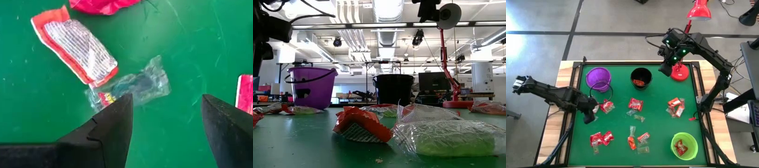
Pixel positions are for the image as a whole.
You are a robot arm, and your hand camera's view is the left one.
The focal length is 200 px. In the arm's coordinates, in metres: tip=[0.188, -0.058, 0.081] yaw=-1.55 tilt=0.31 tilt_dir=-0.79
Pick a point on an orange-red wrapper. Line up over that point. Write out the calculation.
Orange-red wrapper: at (76, 48)
Going straight down, the gripper lands at: (140, 75)
Error right in the picture ≈ -0.056 m
Error up in the picture ≈ 0.028 m
Picture right, in the arm's axes = (cos(yaw), sin(yaw)) = (cos(-1.55), sin(-1.55)) = (0.021, -1.000)
Picture up, in the arm's axes = (-sin(yaw), cos(yaw)) = (1.000, 0.021)
Move = error right * picture right + error up * picture up = -0.056 * (0.021, -1.000) + 0.028 * (1.000, 0.021) = (0.027, 0.057) m
New position = tip + move = (0.188, -0.058) + (0.027, 0.057) = (0.215, -0.001) m
Distance to move = sqrt(0.027^2 + 0.057^2) = 0.063 m
Already lined up (within 0.02 m)? 0.063 >= 0.02, so no
